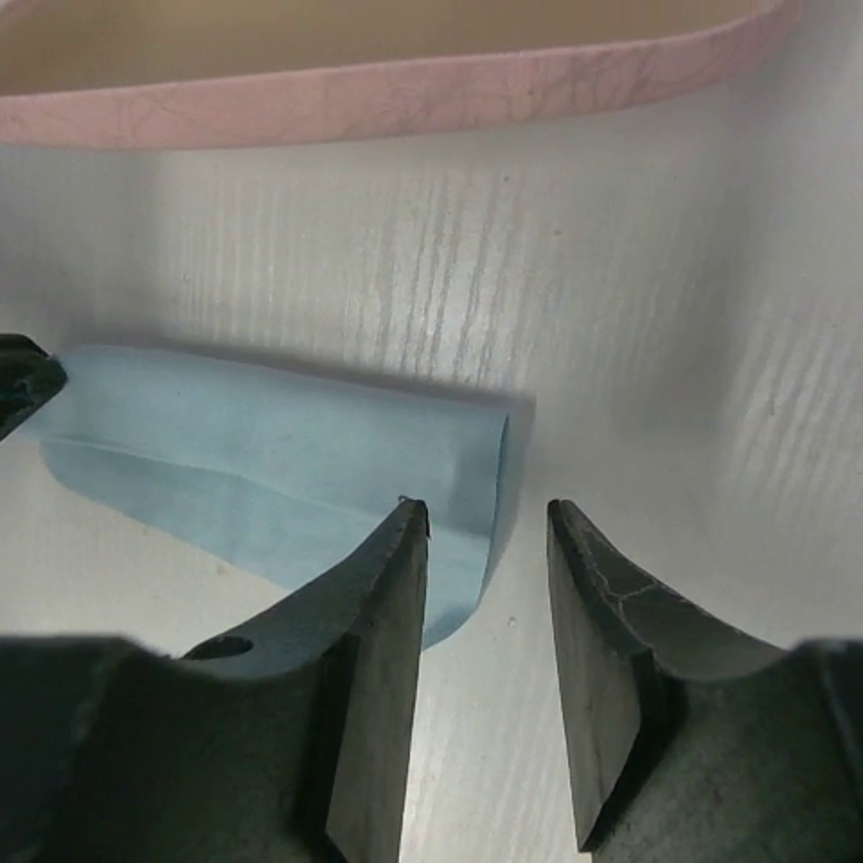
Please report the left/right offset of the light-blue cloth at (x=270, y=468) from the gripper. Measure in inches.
Left 2.2 inches

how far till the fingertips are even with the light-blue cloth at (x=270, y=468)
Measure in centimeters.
2.4 centimeters

